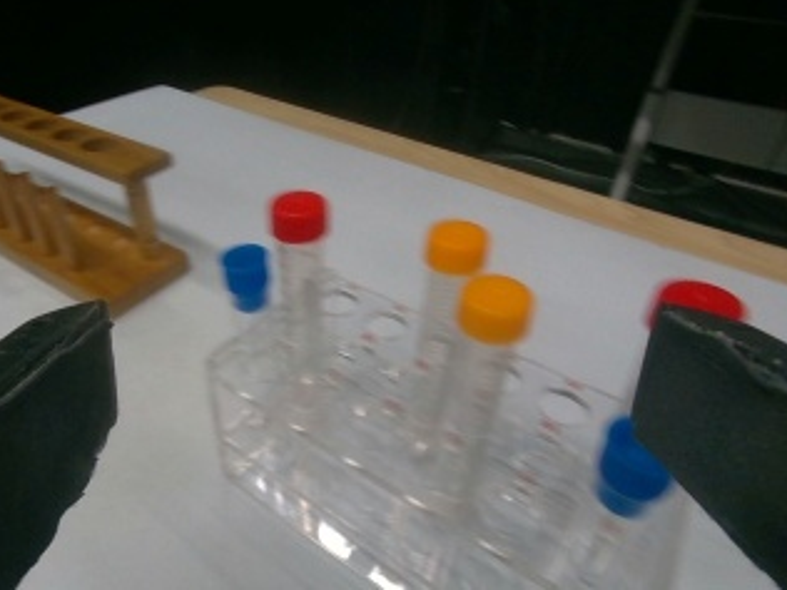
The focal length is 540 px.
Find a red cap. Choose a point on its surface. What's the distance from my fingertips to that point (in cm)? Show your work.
Where the fingertips would meet: at (360, 322), depth ~ 11.2 cm
Red cap: at (297, 207), depth ~ 18.2 cm
Ahead = object depth - fingertip depth = 18.2 - 11.2 = 7.0 cm
Right of the fingertips ~ -1.6 cm
Down from the fingertips ~ -3.4 cm
Straight-line distance = sqrt(ahead**2 + right**2 + down**2) = sqrt(7.0**2 + (-1.6)**2 + (-3.4)**2) = 7.9 cm
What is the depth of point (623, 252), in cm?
39.1
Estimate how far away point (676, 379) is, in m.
0.078
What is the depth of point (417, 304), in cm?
34.3
